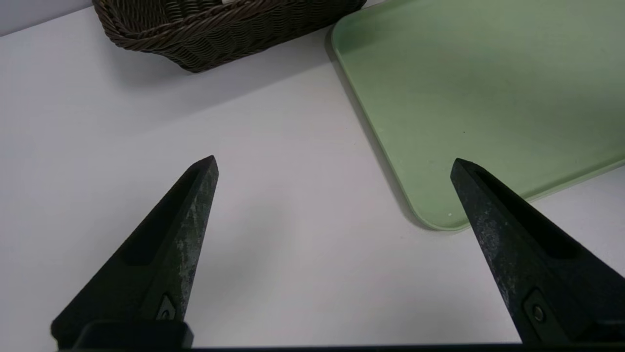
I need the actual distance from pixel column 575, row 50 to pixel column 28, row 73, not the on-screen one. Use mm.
I'd say 652mm.
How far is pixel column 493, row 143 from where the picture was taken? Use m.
Roughly 0.318m from the viewpoint.
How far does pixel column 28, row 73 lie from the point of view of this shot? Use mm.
The depth is 396mm.
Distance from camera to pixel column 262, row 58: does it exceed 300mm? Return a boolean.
True
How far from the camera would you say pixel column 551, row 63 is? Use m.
0.339m, roughly.
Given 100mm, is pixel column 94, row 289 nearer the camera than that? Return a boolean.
True
